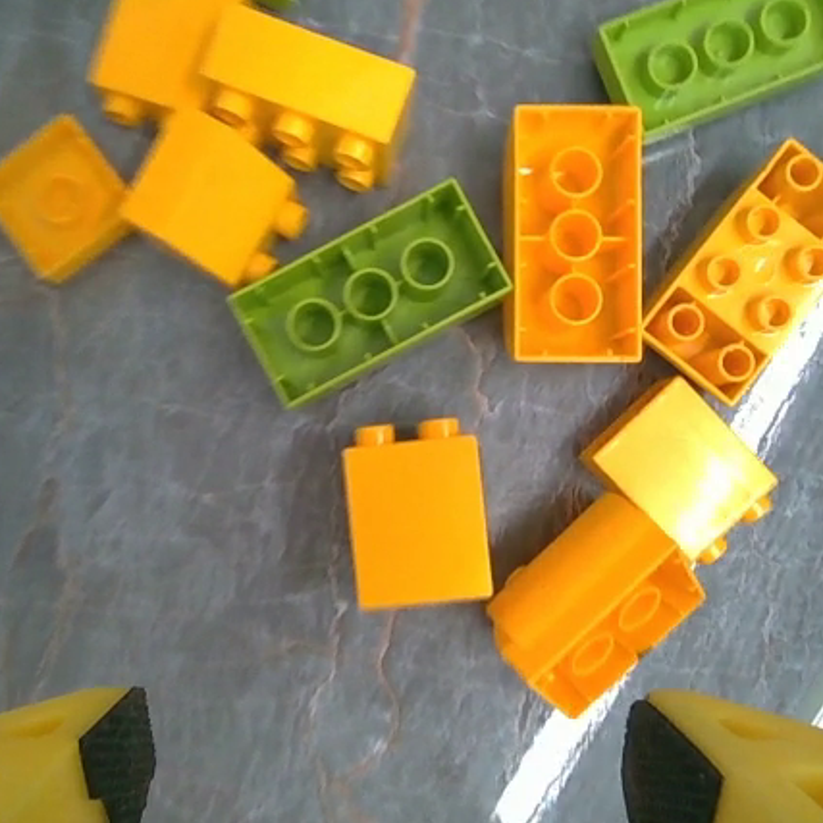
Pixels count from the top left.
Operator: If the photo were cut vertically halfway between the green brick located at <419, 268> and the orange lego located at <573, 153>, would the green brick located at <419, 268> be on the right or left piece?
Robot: left
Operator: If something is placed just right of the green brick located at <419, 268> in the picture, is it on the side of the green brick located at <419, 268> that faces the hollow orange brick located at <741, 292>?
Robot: yes
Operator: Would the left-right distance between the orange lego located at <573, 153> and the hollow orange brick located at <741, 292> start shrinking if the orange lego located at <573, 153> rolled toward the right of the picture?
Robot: yes
